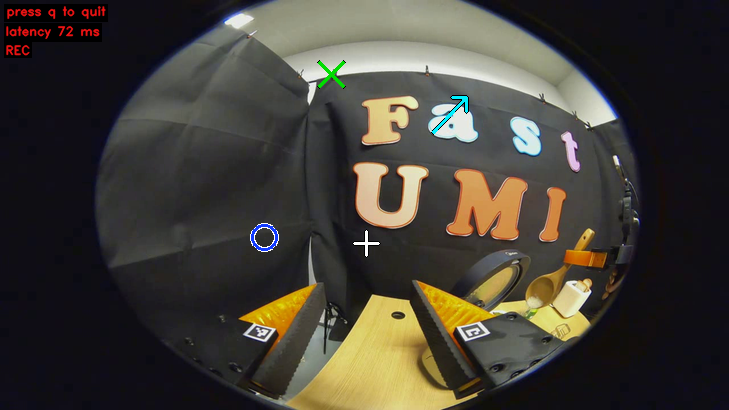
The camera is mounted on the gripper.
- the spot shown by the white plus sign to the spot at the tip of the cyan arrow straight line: 97 centimeters
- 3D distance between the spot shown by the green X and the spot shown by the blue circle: 110 centimeters
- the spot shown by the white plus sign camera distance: 86 centimeters
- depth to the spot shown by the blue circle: 61 centimeters
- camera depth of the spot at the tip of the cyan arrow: 64 centimeters
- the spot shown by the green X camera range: 83 centimeters
